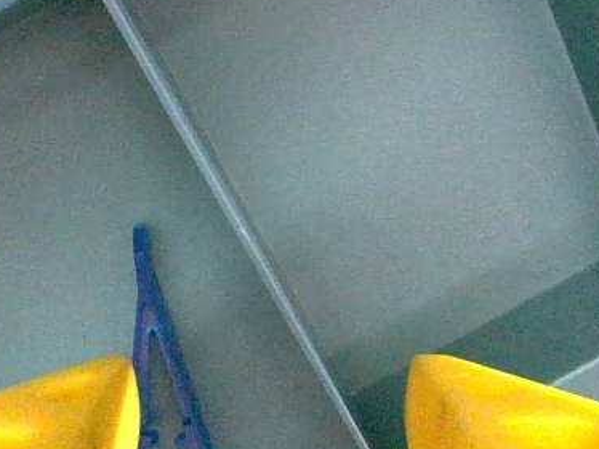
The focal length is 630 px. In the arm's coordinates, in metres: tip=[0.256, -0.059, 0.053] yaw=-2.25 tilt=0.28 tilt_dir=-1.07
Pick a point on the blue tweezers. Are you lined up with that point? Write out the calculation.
Blue tweezers: at (156, 324)
Going straight down, the gripper lands at: (251, 288)
Offset right in the image: about -0.020 m
Offset up in the image: about -0.006 m
Image right, in the arm's axes = (cos(yaw), sin(yaw)) = (cos(-2.25), sin(-2.25)) = (-0.628, -0.778)
Image up, in the arm's axes = (-sin(yaw), cos(yaw)) = (0.778, -0.628)
Move = offset right * image right + offset up * image up = -0.020 * (-0.628, -0.778) + (-0.006) * (0.778, -0.628) = (0.008, 0.019) m
Goal = tip + move = (0.256, -0.059) + (0.008, 0.019) = (0.264, -0.040) m
Distance to move = sqrt(0.008^2 + 0.019^2) = 0.021 m
Lined up (within 0.02 m)? 0.021 >= 0.02, so no
